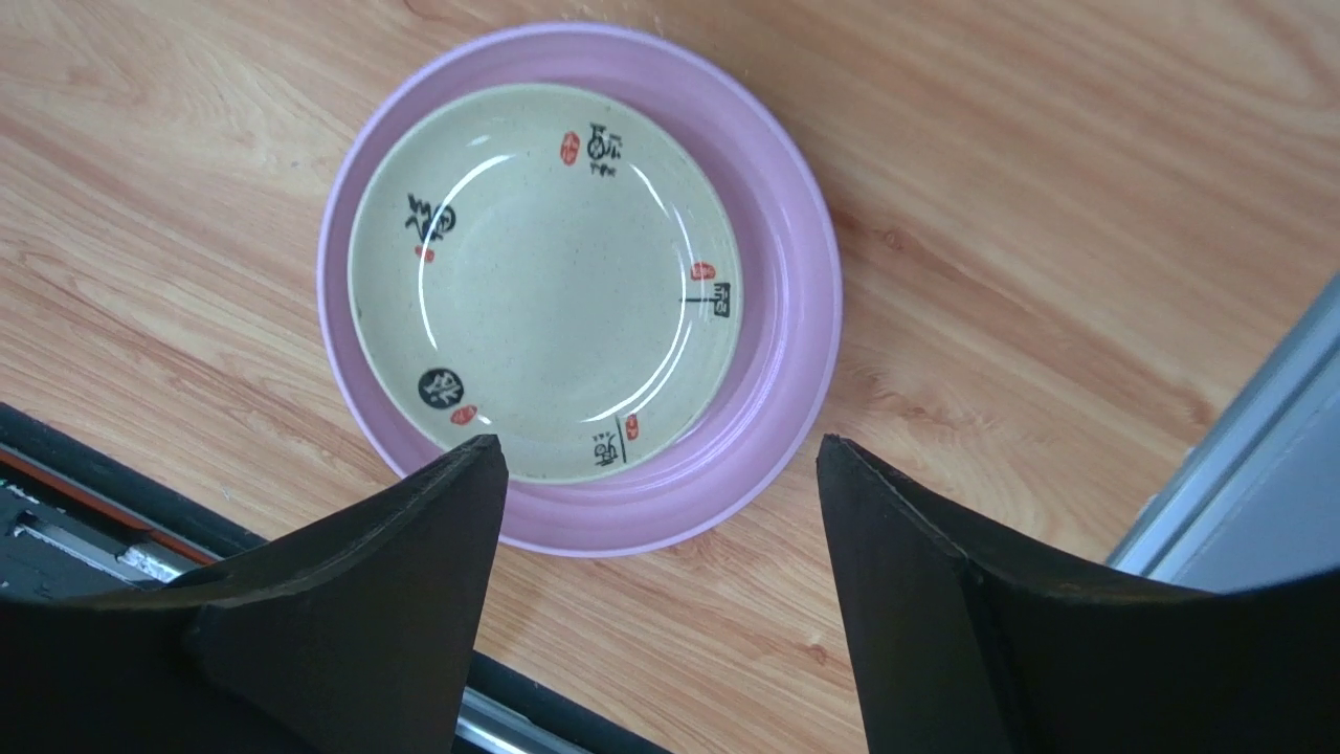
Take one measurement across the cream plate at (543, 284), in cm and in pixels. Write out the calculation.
Real size ≈ 15.4 cm
Edge pixels: (361, 202), (730, 360)
Apparent size = √((730 − 361)² + (360 − 202)²) = 401 px
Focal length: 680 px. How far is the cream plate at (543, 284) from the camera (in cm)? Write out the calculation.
Depth = focal length × real size ÷ apparent size = 680 × 15.4 ÷ 401 = 26.1 cm
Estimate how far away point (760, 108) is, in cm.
22.7
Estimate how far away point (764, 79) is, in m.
0.251
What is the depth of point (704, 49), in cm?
25.2
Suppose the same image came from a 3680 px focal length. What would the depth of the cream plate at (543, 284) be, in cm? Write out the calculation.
Depth = focal length × real size ÷ apparent size = 3680 × 15.4 ÷ 401 = 141.3 cm
